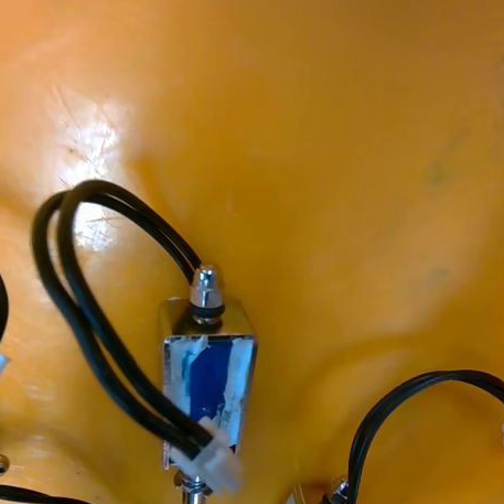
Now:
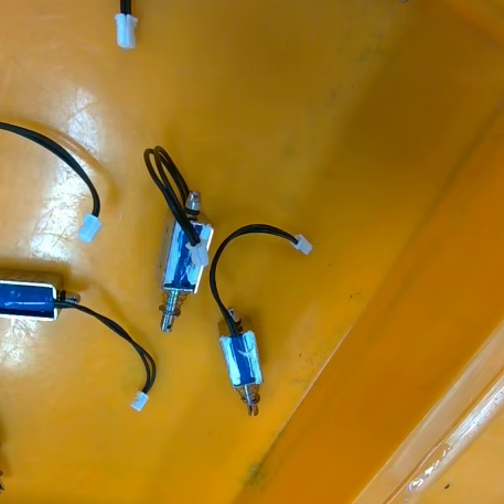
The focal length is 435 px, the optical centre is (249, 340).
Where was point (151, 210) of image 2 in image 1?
[142, 302]
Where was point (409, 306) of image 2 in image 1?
out of view
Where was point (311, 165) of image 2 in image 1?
[484, 208]
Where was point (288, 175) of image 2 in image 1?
[431, 229]
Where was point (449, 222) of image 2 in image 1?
out of view
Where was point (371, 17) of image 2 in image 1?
out of view
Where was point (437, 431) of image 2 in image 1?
out of view
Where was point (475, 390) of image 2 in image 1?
out of view
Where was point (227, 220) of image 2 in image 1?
[297, 318]
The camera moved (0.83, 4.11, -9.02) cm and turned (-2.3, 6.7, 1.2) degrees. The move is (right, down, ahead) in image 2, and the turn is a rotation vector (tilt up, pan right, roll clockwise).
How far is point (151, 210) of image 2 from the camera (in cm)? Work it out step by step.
Same point in image 1: (142, 302)
Lens distortion: small
Without the rotation = (142, 302) rotated by (2.3, -6.7, -1.2) degrees = (85, 285)
Shift in y = 285 - 210 = 75 px
Pixels from centre = 285 - 340 = -55 px
Depth = (focal length * move down - pixels from centre * move ahead) / shift = (435 * 4.11 - (-55) * (-9.02)) / 75 = (1787.85 - 496.1) / 75 = 1291.75 / 75 = 17.2 cm
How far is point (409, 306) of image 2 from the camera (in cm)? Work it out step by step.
Same point in image 1: out of view, so can't triangulate
Estimated depth: about 18.5 cm
